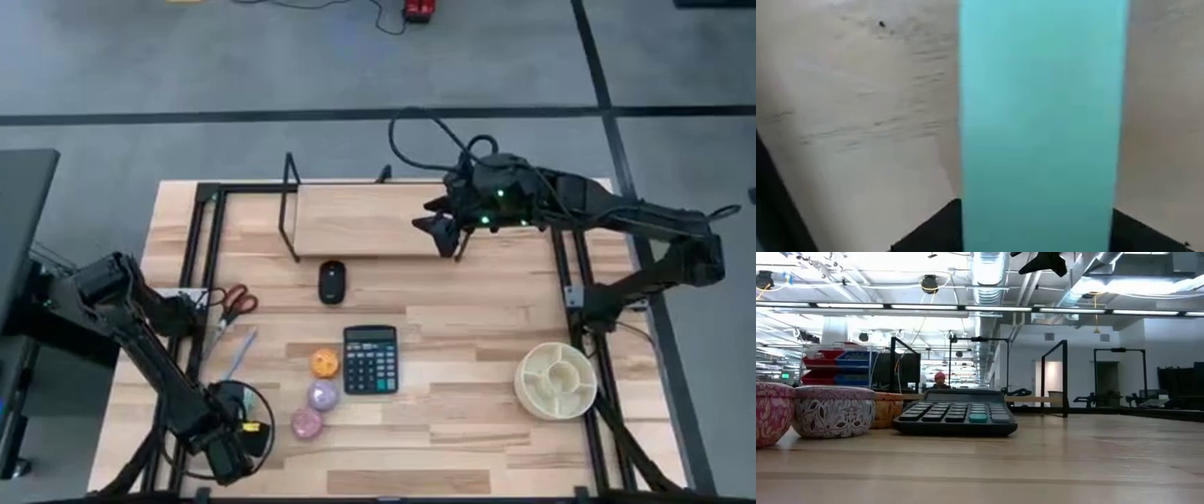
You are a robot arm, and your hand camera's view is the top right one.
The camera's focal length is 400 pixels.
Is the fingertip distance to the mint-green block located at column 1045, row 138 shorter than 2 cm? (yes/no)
No
